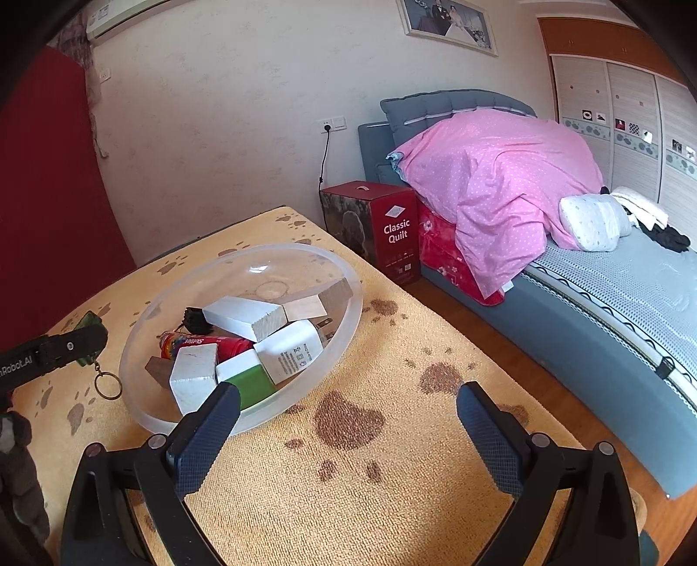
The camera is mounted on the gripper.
- true distance the paw-print tabletop near (349, 492) to pixel (478, 460): 73 mm
- range the green-faced block near (251, 385) to pixel (263, 168): 1530 mm
- depth gap pixel (314, 207) vs the paw-print tabletop near (349, 492): 1457 mm
- farthest of pixel (478, 460) and pixel (205, 315): pixel (205, 315)
- estimated depth of the green-faced block near (251, 385): 147 mm
- pixel (205, 315) ↔ pixel (452, 492) distance: 236 mm
- pixel (306, 464) depth: 133 mm
- depth reading for pixel (337, 215): 1393 mm
